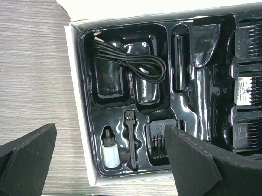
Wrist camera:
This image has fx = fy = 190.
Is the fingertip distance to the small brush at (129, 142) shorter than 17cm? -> yes
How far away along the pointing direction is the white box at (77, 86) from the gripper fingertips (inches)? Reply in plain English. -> For the fingertips to be even with the white box at (77, 86), the arm must advance 3.0in.
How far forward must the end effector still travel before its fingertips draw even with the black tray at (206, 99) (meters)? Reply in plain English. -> To be level with the black tray at (206, 99), the gripper must still advance 0.091m.
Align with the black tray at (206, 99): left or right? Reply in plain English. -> Horizontally, the black tray at (206, 99) is offset from the gripper to the right.
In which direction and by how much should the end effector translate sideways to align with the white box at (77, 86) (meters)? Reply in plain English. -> To be in line with the white box at (77, 86), the fingertips should slide 0.038m to the left.
